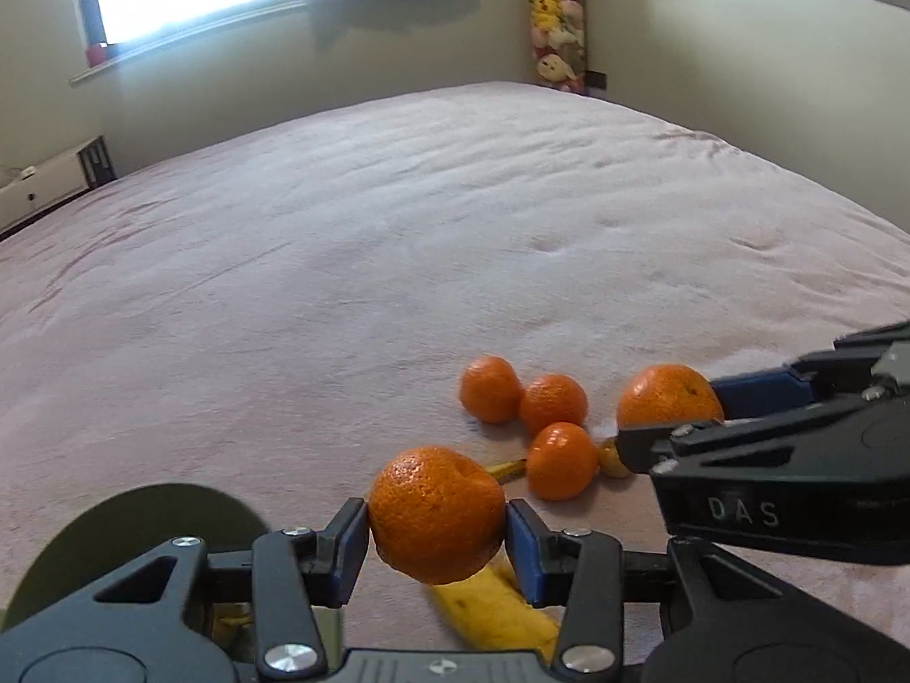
Would you say the tangerine at pixel 437,508 is farther from the viewer than the banana at pixel 485,609, or closer to the viewer?
Answer:
closer
Does the tangerine at pixel 437,508 have a width smaller than 2 cm? True or false?
Answer:
False.
